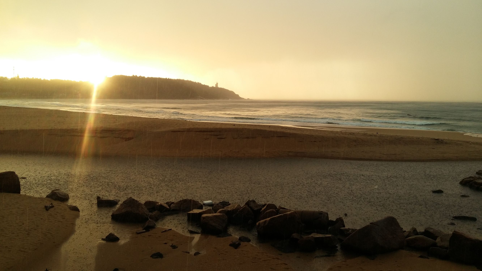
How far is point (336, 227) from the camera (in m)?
4.844
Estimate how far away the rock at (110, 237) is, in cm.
444.5
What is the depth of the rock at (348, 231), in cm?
473.8
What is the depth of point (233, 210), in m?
5.406
